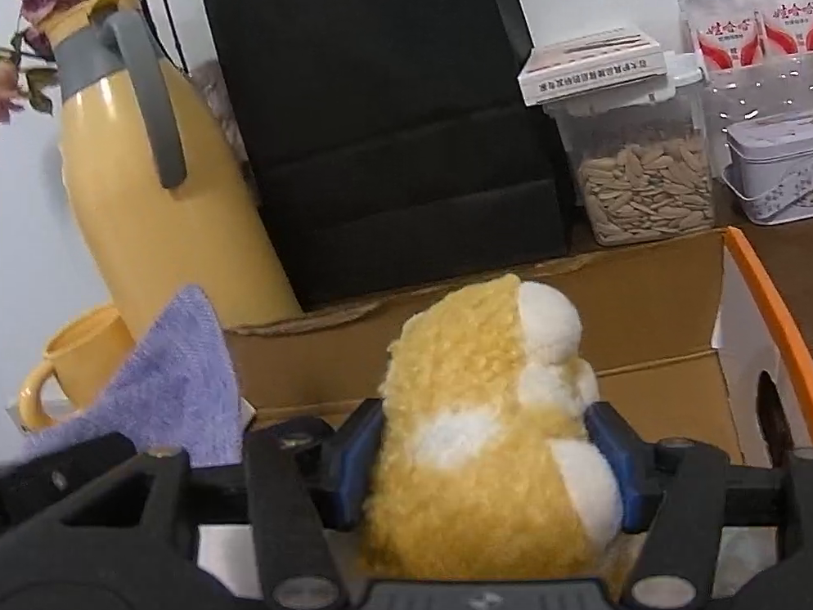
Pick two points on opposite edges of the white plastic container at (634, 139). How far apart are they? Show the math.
Actual size ≈ 10.2 cm
Opposite edges: (576, 183), (705, 134)
Size in pixels = √((705 − 576)² + (183 − 134)²) = 138 px
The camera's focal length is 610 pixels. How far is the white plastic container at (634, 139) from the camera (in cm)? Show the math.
Depth = focal length × actual size ÷ size in pixels = 610 × 10.2 ÷ 138 = 45.1 cm
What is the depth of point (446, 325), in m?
0.129
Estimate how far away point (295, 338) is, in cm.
33.9
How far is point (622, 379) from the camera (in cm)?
30.8
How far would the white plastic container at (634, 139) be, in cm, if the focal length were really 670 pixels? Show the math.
Depth = focal length × actual size ÷ size in pixels = 670 × 10.2 ÷ 138 = 49.5 cm
